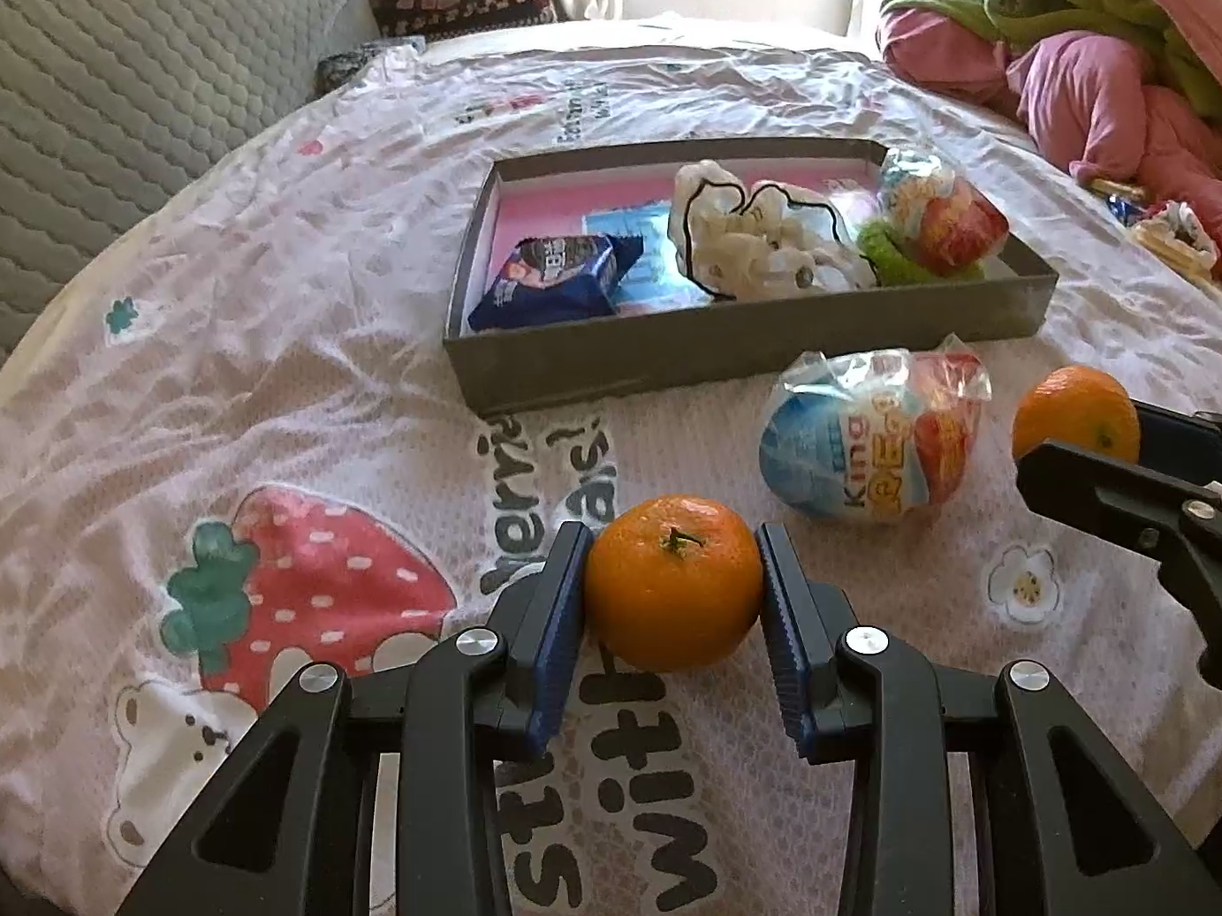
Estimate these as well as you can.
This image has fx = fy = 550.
1. If the wrapped egg-shaped treat is tapped gently on its left side as the camera sees it, so it shifts a bit, are the small mandarin near (674, 582) and the wrapped egg-shaped treat closer together or further apart afterwards?
further apart
2. To place a cup beside the wrapped egg-shaped treat on the side away from the small mandarin near (674, 582), should it go left or right of the wrapped egg-shaped treat in the image?
right
3. Towing the plush toy and the wrapped egg-shaped treat away from the lens together, is the wrapped egg-shaped treat the trailing one?
yes
4. Suppose the wrist-camera picture is spun 180 degrees. Of the wrapped egg-shaped treat or the small mandarin near (674, 582), which ends up closer to the image's top?
the small mandarin
